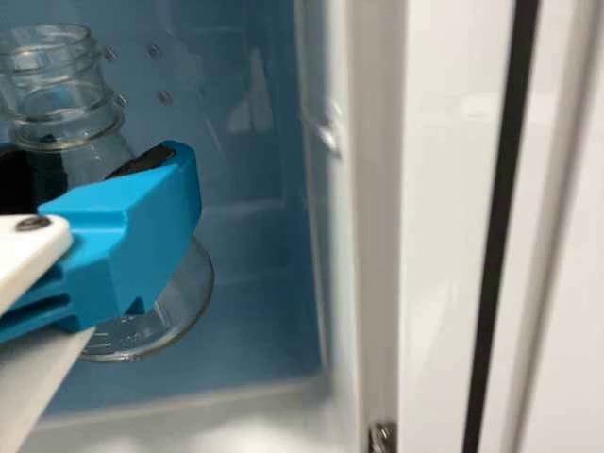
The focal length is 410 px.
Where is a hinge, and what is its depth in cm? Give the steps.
Location: (382, 431)
Opposite edges: (369, 436), (395, 436)
Apparent span = 395 − 369 = 26 px
True span ≈ 1.1 cm
Distance = focal length × true span ÷ apparent span = 410 × 1.1 ÷ 26 = 17.3 cm
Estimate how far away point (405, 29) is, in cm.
10.6
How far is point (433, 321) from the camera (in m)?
0.123
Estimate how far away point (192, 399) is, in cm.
24.7
